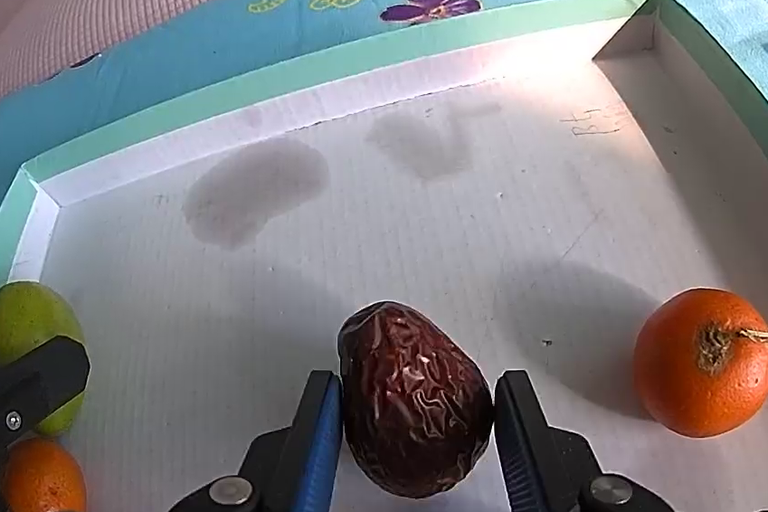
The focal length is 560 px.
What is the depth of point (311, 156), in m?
0.21
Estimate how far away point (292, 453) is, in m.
0.09
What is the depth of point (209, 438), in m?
0.15
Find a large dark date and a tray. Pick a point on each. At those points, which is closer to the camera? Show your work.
Large dark date: at (417, 408), depth ≈ 10.8 cm
Tray: at (548, 172), depth ≈ 18.2 cm
Compare the depths: 10.8 < 18.2
Answer: large dark date
